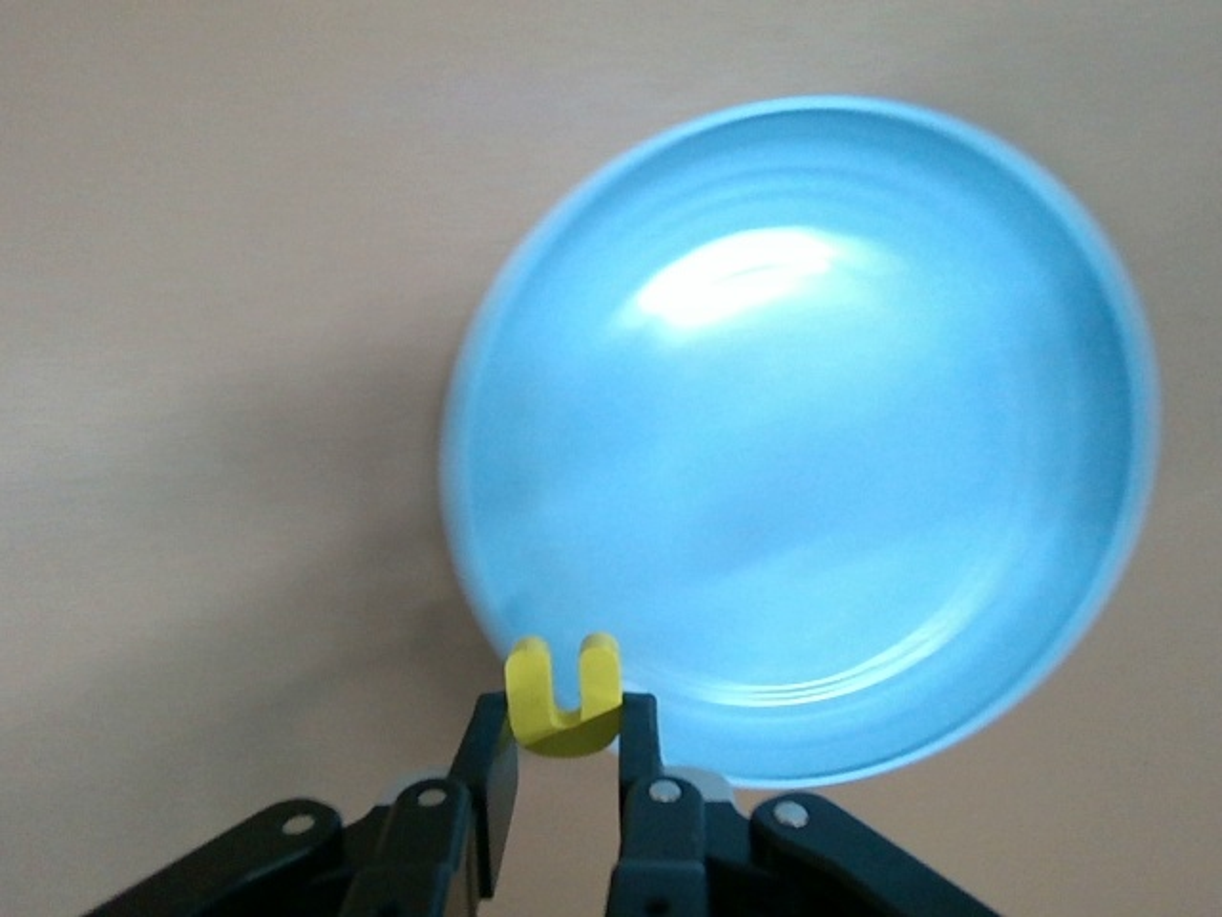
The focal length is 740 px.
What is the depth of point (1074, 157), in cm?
21.5
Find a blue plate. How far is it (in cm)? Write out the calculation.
Location: (799, 421)
Endpoints: (515, 258), (1096, 610)
Apparent size = sqrt((1096 - 515)^2 + (610 - 258)^2) = 679 px
Physical size ≈ 19.6 cm
Depth = focal length * physical size / apparent size = 740 * 19.6 / 679 = 21.4 cm
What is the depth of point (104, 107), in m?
0.197
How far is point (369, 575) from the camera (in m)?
0.231
